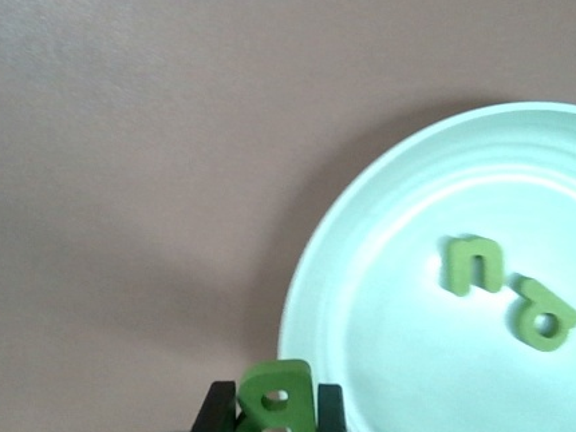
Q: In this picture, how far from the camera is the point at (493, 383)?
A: Approx. 223mm.
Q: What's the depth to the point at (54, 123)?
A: Approx. 207mm.
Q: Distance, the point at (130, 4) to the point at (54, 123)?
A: Approx. 55mm.
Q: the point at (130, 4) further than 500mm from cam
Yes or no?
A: No.
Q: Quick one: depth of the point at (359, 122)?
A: Approx. 215mm.
